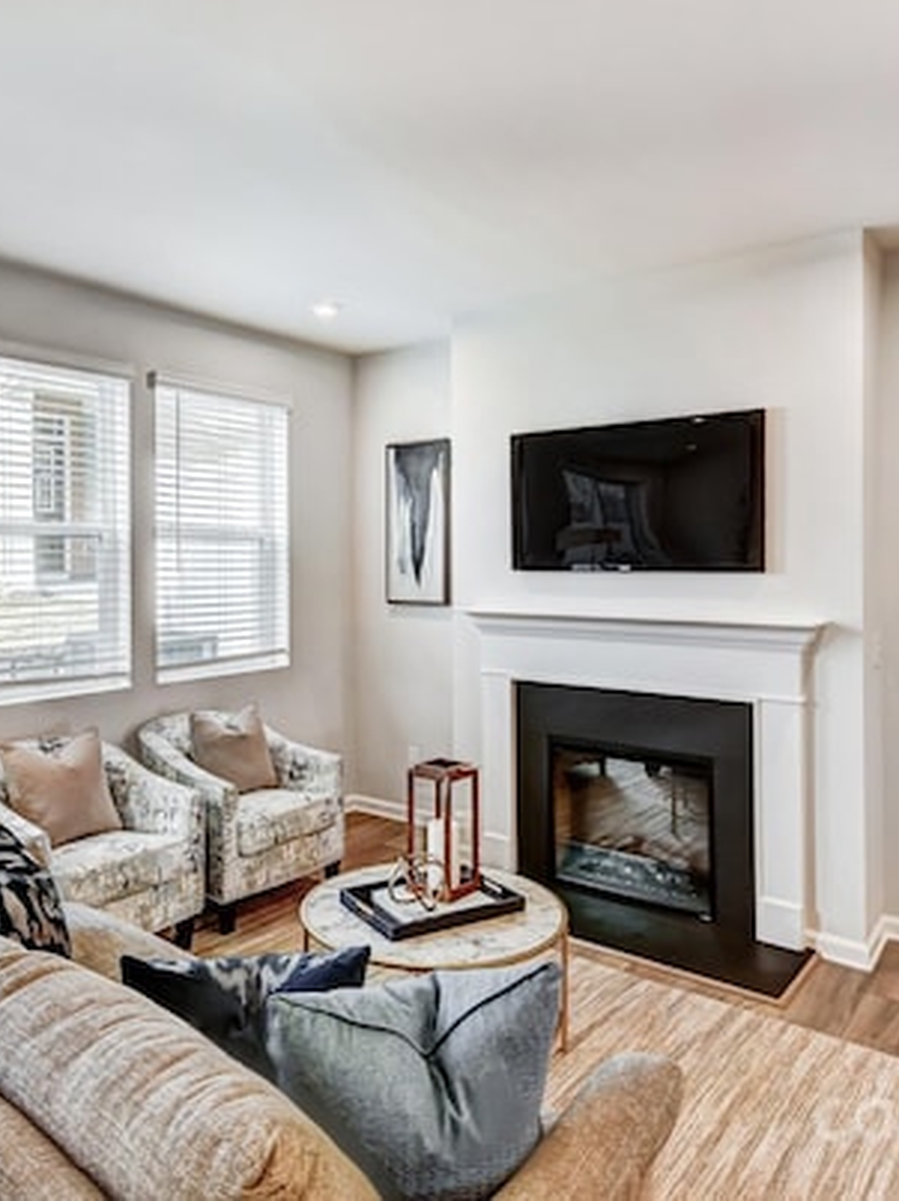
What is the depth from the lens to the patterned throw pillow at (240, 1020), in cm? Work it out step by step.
Edges: (120, 979), (368, 969)
Real size across the line of sight ~ 37.5 cm
Apparent size = sqrt((368 - 120)**2 + (979 - 969)**2) = 248 px
Focal length ~ 930 px
Distance from the camera = focal length * real size / apparent size = 930 * 37.5 / 248 = 140.6 cm
